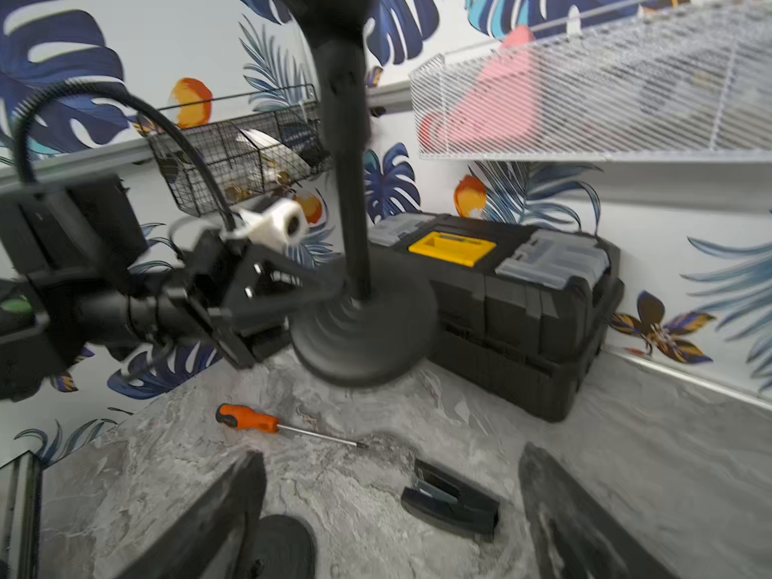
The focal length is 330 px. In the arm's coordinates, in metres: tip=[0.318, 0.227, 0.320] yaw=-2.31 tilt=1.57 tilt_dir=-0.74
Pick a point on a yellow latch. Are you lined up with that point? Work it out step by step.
Yellow latch: pixel (458, 249)
Going straight down, the gripper lands: below the image
Gap right in the image ≈ 0.073 m
Gap up in the image ≈ 0.407 m
Image right, in the arm's axes = (cos(yaw), sin(yaw)) = (cos(-2.31), sin(-2.31)) = (-0.674, -0.739)
Image up, in the arm's axes = (-sin(yaw), cos(yaw)) = (0.739, -0.674)
Move = gap right * image right + gap up * image up = 0.073 * (-0.674, -0.739) + 0.407 * (0.739, -0.674) = (0.252, -0.328) m
Goal = tip + move = (0.318, 0.227) + (0.252, -0.328) = (0.570, -0.101) m
Length of the move = sqrt(0.252^2 + (-0.328)^2) = 0.414 m
Lined up (within 0.02 m)? 0.414 >= 0.02, so no
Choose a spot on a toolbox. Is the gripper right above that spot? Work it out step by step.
Toolbox: pixel (527, 284)
Going straight down, the gripper lands: below the image
Gap right in the image ≈ 0.135 m
Gap up in the image ≈ 0.285 m
Image right, in the arm's axes = (cos(yaw), sin(yaw)) = (cos(-2.31), sin(-2.31)) = (-0.674, -0.739)
Image up, in the arm's axes = (-sin(yaw), cos(yaw)) = (0.739, -0.674)
Move = gap right * image right + gap up * image up = 0.135 * (-0.674, -0.739) + 0.285 * (0.739, -0.674) = (0.120, -0.292) m
Goal = tip + move = (0.318, 0.227) + (0.120, -0.292) = (0.438, -0.065) m
Length of the move = sqrt(0.120^2 + (-0.292)^2) = 0.316 m
Lined up (within 0.02 m)? 0.316 >= 0.02, so no
